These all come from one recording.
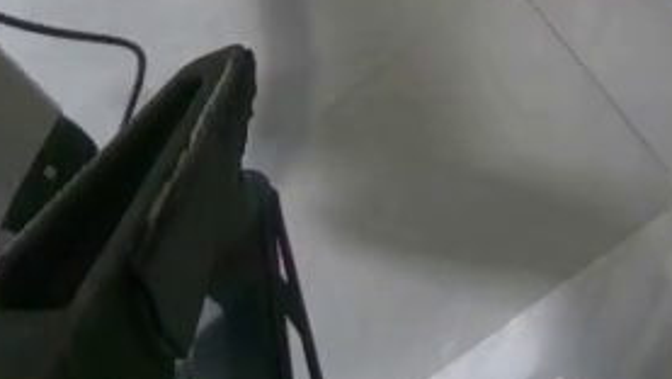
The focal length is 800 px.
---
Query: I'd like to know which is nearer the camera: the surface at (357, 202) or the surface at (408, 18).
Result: The surface at (408, 18).
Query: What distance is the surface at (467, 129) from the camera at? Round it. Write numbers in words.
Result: Seventy-two centimetres.
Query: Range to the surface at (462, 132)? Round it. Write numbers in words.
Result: Seventy-two centimetres.
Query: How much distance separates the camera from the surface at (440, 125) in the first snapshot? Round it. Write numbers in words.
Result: Seventy-two centimetres.
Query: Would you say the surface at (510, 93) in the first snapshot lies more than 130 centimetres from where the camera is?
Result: No.
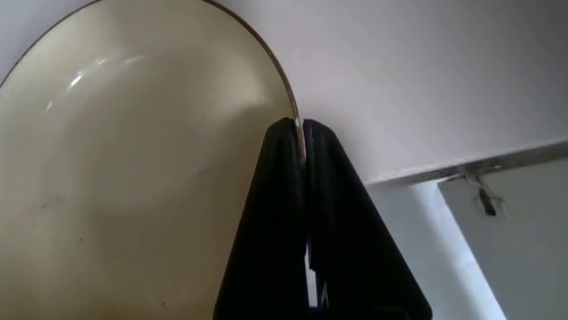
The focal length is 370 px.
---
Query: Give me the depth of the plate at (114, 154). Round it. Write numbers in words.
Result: Seventeen centimetres.
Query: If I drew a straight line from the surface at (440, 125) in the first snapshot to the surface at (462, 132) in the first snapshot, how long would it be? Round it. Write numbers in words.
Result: Two centimetres.
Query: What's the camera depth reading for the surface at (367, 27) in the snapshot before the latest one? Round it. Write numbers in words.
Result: Sixty-four centimetres.
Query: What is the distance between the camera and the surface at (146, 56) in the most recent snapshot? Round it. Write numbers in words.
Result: Sixteen centimetres.
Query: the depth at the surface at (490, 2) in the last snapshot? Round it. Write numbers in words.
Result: Sixteen centimetres.
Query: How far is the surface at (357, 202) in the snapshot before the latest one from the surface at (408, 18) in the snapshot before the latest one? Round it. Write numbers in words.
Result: Twenty-two centimetres.
